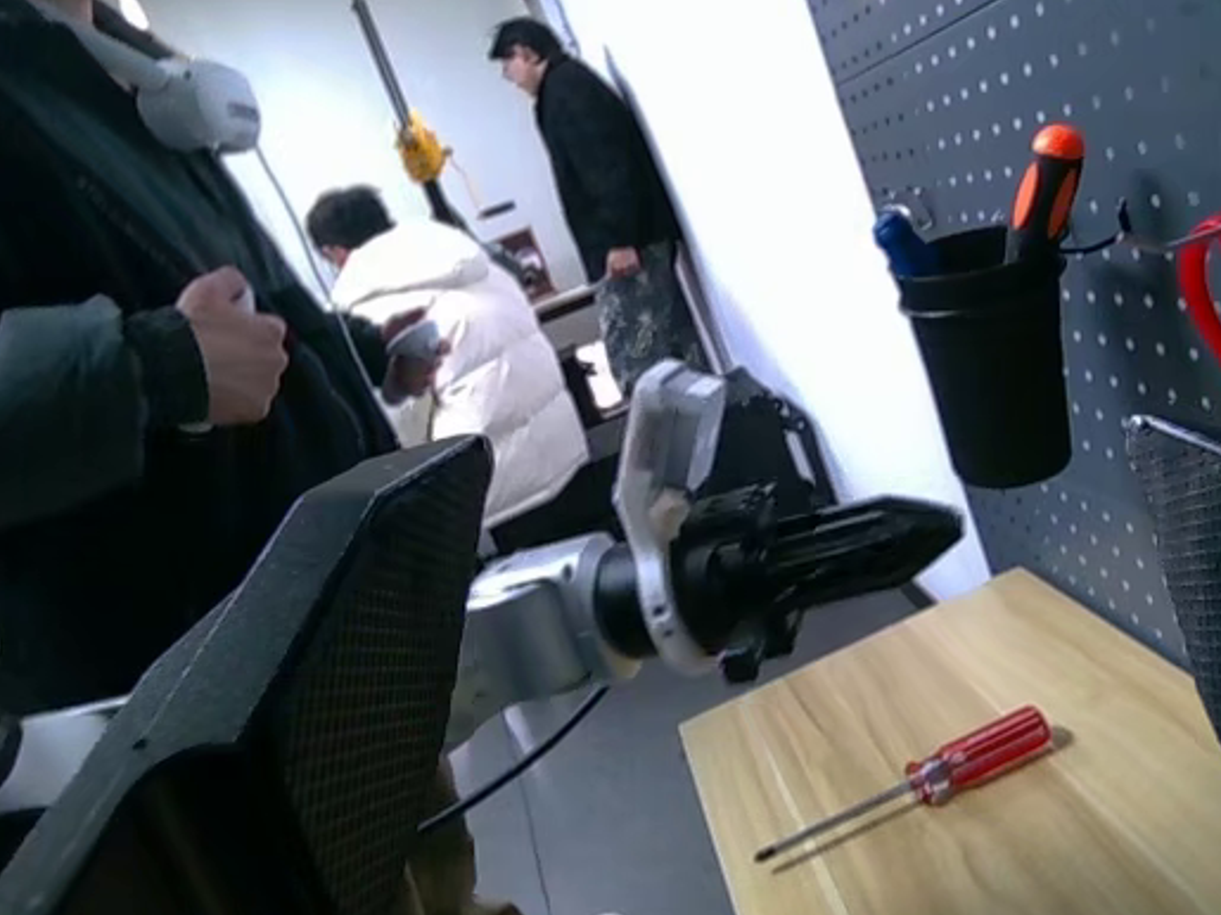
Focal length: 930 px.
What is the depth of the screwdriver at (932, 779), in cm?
53.2
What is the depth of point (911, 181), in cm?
65.5
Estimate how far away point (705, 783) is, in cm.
62.4
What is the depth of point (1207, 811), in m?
0.45
